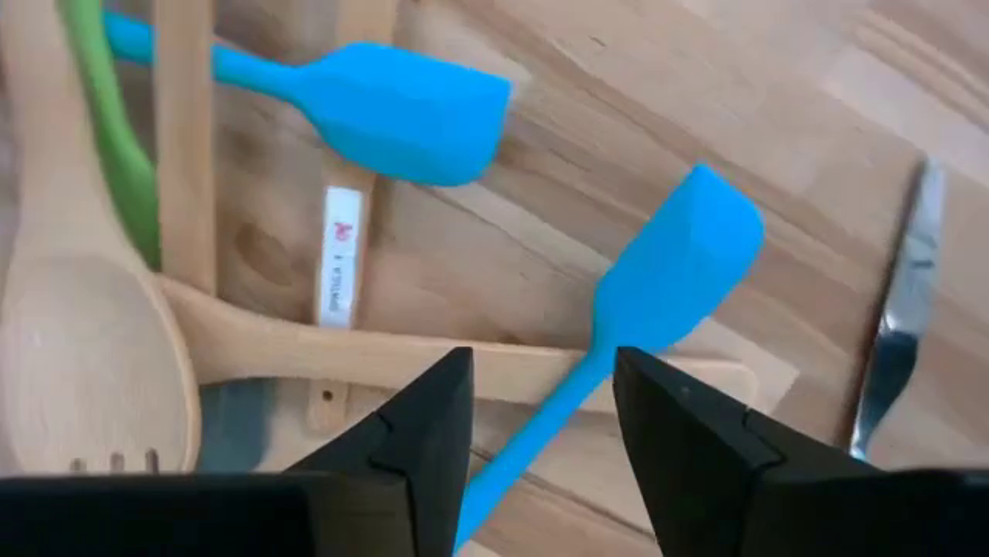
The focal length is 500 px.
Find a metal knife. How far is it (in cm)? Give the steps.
Location: (904, 294)
Endpoints: (881, 305), (929, 318)
Size in pixels = √((929 - 881)² + (318 - 305)²) = 50 px
Real size ≈ 1.8 cm
Depth = focal length × real size / size in pixels = 500 × 1.8 / 50 = 18.0 cm
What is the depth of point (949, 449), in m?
0.19
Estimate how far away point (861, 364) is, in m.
0.19
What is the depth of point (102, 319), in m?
0.17
